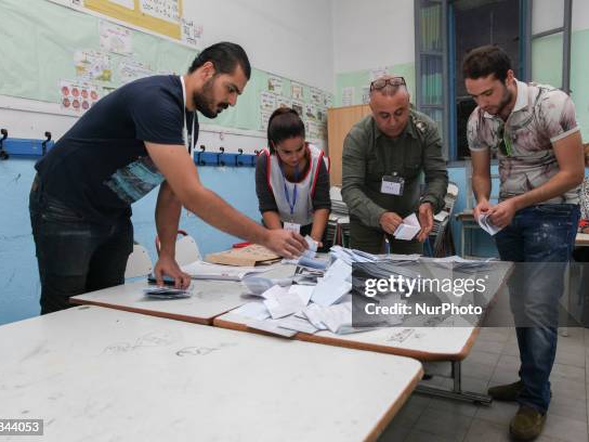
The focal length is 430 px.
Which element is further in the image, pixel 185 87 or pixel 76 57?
pixel 76 57

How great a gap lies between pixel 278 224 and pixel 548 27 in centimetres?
346

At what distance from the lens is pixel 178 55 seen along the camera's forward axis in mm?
2904

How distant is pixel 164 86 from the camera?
1.20 meters

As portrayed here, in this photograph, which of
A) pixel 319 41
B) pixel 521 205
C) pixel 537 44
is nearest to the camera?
pixel 521 205

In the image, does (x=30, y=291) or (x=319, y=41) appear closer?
(x=30, y=291)

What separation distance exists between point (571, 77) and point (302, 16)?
2.56 m

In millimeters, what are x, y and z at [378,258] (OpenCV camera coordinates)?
(264, 117, 1353)

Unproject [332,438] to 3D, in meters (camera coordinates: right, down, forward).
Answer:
(0.05, 0.28, 0.56)

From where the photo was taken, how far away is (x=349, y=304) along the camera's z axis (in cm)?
106

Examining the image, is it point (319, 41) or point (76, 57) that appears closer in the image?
point (76, 57)

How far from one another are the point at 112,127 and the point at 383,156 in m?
1.17

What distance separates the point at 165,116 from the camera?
1.13 metres

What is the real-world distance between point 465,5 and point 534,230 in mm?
3797

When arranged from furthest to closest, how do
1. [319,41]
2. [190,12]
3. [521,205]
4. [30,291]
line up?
[319,41], [190,12], [30,291], [521,205]

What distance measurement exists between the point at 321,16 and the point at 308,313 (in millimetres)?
4444

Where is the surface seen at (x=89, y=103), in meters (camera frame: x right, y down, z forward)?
(-1.12, -0.64, 2.35)

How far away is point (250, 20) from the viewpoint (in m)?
3.59

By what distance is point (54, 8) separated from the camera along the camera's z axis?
7.09 ft

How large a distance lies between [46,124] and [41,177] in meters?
1.03

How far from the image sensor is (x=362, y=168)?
1965 mm

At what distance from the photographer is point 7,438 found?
0.58m

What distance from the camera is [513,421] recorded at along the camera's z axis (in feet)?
5.03
